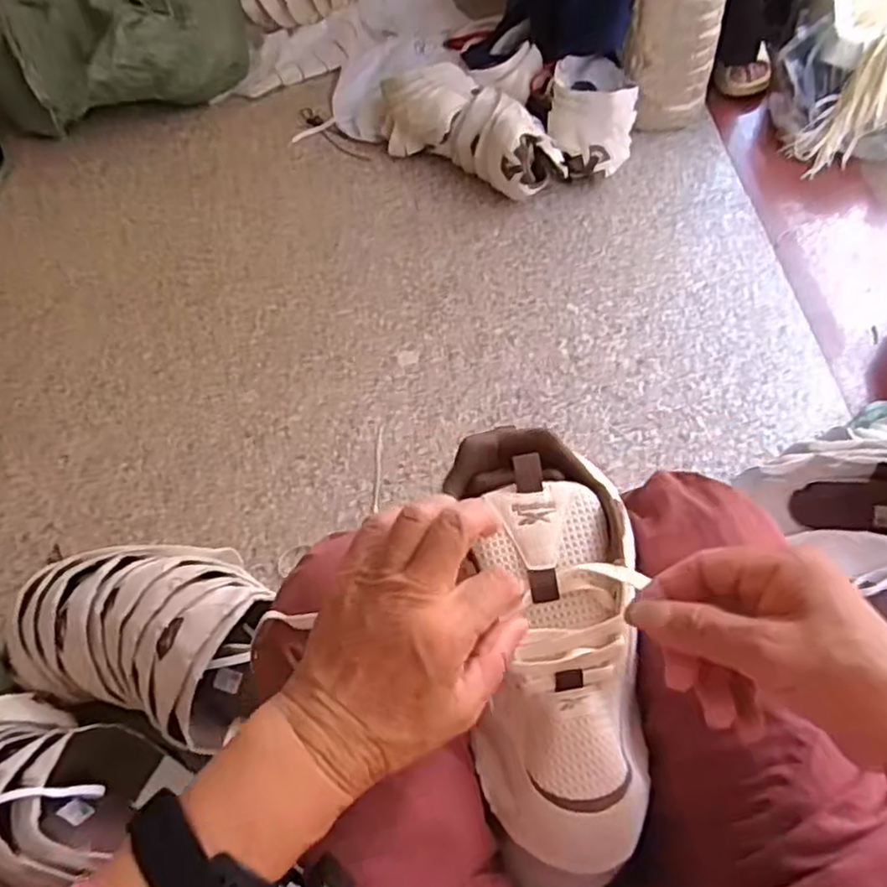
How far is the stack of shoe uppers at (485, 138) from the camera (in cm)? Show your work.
Opposite edges: (382, 101), (567, 168)
Real span ≈ 36.7 cm
Span in the image = √((567 − 382)² + (168 − 101)²) = 197 px
Focal length ≈ 660 px
Distance = focal length × real span ÷ span in the image = 660 × 36.7 ÷ 197 = 123.0 cm
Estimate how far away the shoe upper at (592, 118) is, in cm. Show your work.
Opposite edges: (592, 56), (592, 177)
Real span ≈ 22.6 cm
Span in the image = 177 − 56 = 121 px
Distance = focal length × real span ÷ span in the image = 660 × 22.6 ÷ 121 = 123.3 cm
